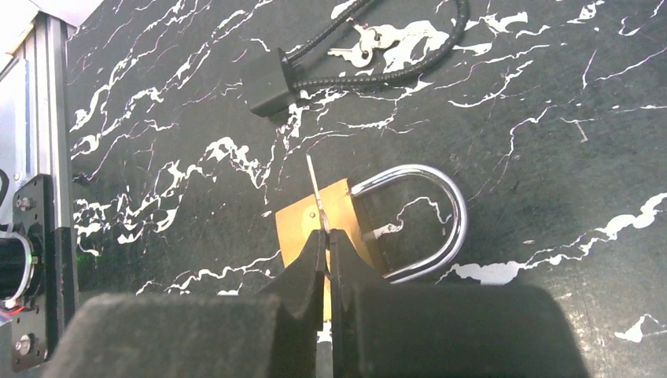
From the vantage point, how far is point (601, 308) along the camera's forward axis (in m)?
0.134

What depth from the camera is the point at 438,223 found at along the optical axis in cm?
16.9

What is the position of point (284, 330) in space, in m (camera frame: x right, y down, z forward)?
(-0.007, 0.018, 0.044)

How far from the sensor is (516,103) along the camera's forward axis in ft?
0.523

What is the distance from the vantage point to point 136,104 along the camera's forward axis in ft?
1.026

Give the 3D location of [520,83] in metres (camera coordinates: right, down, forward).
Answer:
(0.088, -0.052, 0.160)

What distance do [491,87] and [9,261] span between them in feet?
1.437

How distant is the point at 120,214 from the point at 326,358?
0.228 metres

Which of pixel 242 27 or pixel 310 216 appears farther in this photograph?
pixel 242 27

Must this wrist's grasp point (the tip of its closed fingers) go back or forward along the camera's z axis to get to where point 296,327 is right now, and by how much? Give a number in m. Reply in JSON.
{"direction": "back", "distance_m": 0.105}

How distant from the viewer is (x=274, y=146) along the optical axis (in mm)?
226

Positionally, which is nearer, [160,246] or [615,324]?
[615,324]

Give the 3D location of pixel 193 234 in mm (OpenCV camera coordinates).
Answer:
(-104, 31, 252)

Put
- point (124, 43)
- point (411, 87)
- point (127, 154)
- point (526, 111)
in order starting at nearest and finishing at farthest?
point (526, 111), point (411, 87), point (127, 154), point (124, 43)

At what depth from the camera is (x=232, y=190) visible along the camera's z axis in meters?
0.239

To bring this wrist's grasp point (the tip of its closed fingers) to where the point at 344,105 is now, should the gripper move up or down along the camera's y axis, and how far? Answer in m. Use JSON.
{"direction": "up", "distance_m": 0.071}

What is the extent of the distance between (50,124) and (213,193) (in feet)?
0.980

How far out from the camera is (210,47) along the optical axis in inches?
10.74

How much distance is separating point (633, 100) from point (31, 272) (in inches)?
18.86

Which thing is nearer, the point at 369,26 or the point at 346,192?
the point at 346,192

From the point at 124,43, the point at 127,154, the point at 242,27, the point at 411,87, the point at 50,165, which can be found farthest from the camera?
the point at 50,165

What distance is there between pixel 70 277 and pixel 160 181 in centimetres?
15.2

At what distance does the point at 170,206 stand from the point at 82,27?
28.4 cm

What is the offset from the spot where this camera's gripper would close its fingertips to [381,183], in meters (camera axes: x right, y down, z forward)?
(0.027, -0.024, 0.033)

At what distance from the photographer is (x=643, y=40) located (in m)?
0.140

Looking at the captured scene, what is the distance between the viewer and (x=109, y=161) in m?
0.321

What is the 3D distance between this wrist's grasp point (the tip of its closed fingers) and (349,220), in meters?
0.027
